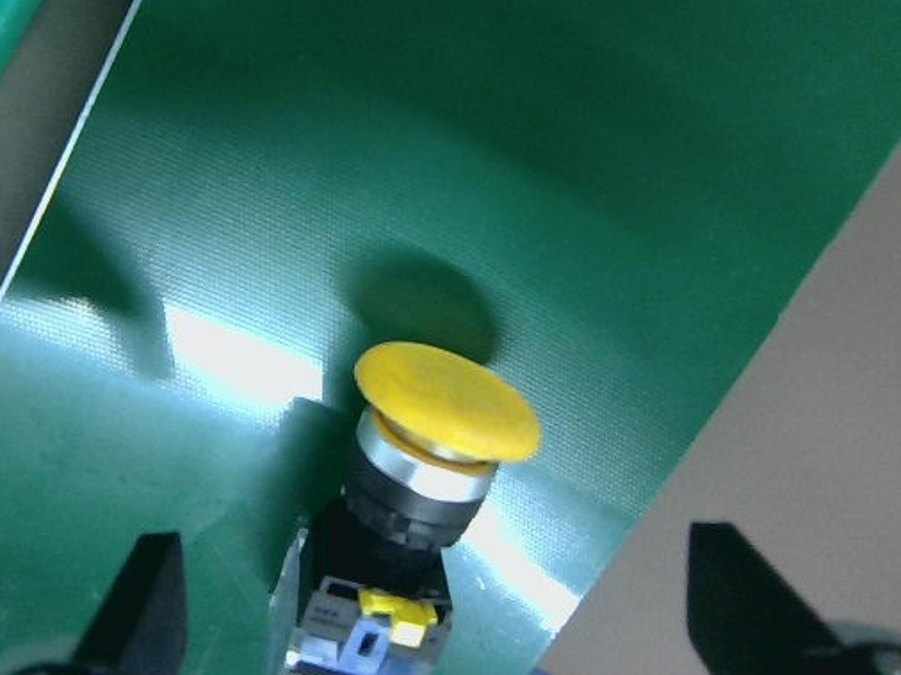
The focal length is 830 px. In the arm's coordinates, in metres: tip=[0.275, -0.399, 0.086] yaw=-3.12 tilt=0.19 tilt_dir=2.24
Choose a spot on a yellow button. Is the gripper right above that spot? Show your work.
Yellow button: at (442, 398)
Going straight down, the gripper lands at: (429, 546)
Gap right in the picture ≈ 0.003 m
Gap up in the picture ≈ 0.029 m
Picture right, in the arm's axes = (cos(yaw), sin(yaw)) = (cos(-3.12), sin(-3.12)) = (-1.000, -0.022)
Picture up, in the arm's axes = (-sin(yaw), cos(yaw)) = (0.022, -1.000)
Move = gap right * picture right + gap up * picture up = 0.003 * (-1.000, -0.022) + 0.029 * (0.022, -1.000) = (-0.002, -0.029) m
New position = tip + move = (0.275, -0.399) + (-0.002, -0.029) = (0.273, -0.428) m
Length of the move = sqrt((-0.002)^2 + (-0.029)^2) = 0.029 m
Lined up (within 0.02 m)? 0.029 >= 0.02, so no
